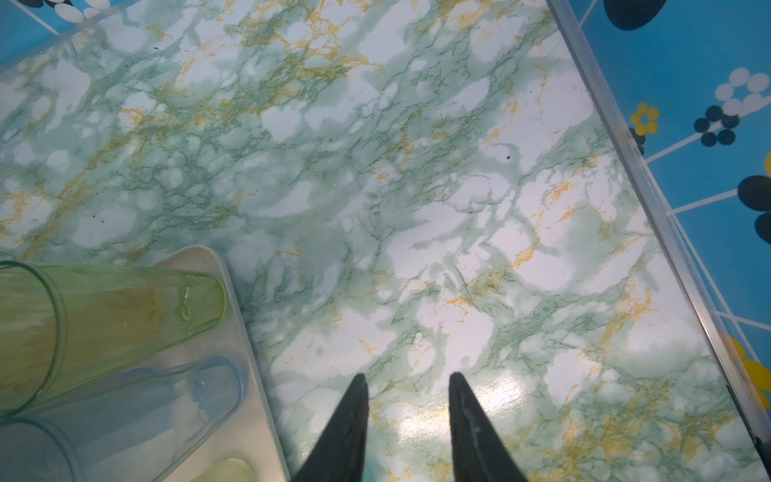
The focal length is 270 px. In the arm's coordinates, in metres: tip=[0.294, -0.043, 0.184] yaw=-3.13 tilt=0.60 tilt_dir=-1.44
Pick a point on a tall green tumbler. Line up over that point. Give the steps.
Tall green tumbler: at (86, 320)
Where the gripper would land: (416, 315)
Offset right in the image ≈ -0.196 m
Offset up in the image ≈ 0.011 m
Image right, in the arm's axes = (cos(yaw), sin(yaw)) = (cos(-3.13), sin(-3.13)) = (-1.000, -0.012)
Image up, in the arm's axes = (-sin(yaw), cos(yaw)) = (0.012, -1.000)
Move = offset right × image right + offset up × image up = -0.196 × (-1.000, -0.012) + 0.011 × (0.012, -1.000) = (0.196, -0.009) m
New position = tip + move = (0.294, -0.043) + (0.196, -0.009) = (0.490, -0.052) m
Distance to move = √(0.196² + (-0.009)²) = 0.196 m
Lined up already (within 0.02 m)? 0.196 ≥ 0.02, so no
